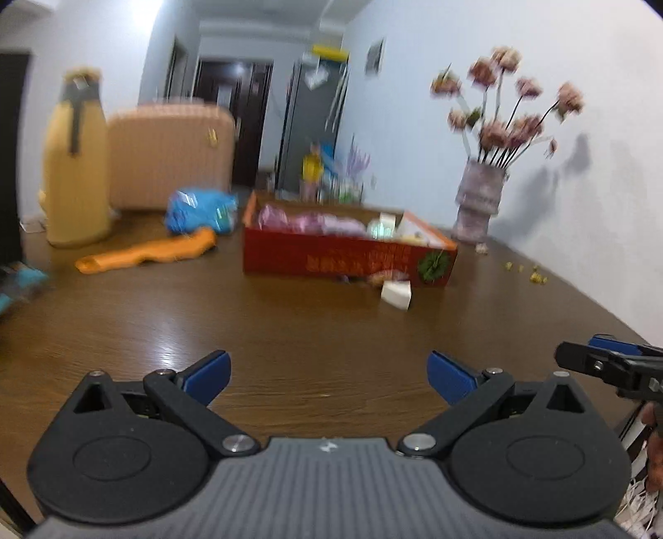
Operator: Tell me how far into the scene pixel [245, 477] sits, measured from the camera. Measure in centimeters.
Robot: 4.6
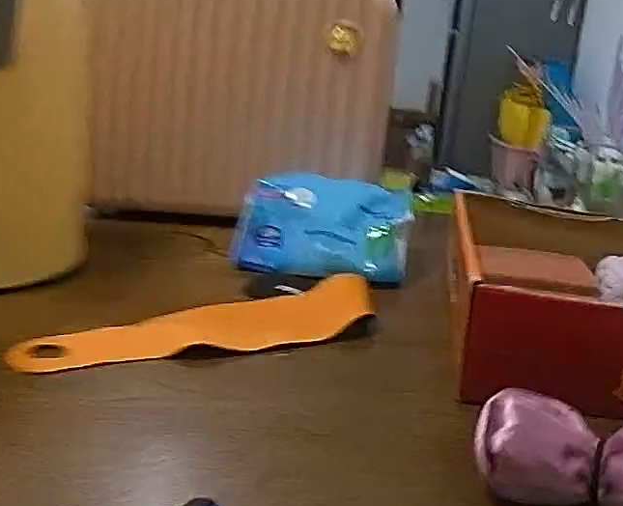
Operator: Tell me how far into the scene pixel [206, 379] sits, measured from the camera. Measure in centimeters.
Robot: 39.1
